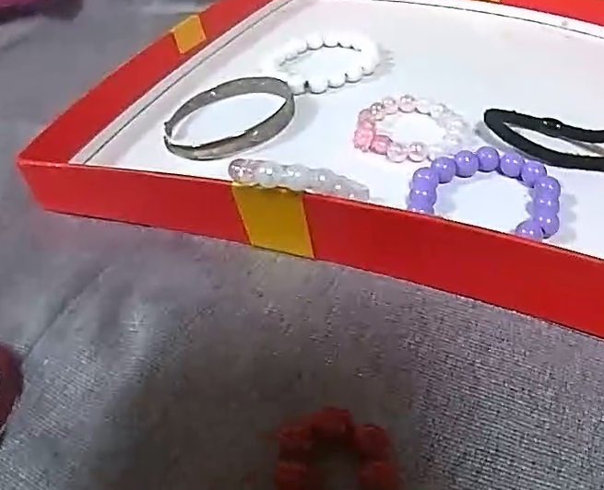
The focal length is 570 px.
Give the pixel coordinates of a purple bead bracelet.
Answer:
(486,191)

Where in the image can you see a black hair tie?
(571,138)

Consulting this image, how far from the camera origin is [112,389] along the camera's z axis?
0.156 metres

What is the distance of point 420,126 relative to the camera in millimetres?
236

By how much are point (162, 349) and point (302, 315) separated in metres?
0.043

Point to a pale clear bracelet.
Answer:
(299, 178)

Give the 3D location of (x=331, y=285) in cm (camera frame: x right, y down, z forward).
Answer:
(0.9, 1.3, 17.8)

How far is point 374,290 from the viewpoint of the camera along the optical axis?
6.87 inches

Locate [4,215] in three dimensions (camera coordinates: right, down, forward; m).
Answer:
(-0.137, -0.022, 0.240)

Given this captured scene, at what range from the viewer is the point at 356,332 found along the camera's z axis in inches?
6.39

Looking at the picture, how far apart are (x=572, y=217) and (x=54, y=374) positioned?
18.1 cm

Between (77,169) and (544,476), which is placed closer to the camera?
(544,476)

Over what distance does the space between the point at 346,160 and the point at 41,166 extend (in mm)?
127

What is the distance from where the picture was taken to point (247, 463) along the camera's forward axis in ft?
0.437

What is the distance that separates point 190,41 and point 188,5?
0.619 ft

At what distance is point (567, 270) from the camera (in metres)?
0.142

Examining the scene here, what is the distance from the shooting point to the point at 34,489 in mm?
133

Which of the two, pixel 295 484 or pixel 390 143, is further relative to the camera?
pixel 390 143

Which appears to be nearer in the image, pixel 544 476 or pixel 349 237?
pixel 544 476

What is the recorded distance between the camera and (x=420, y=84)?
0.879 ft
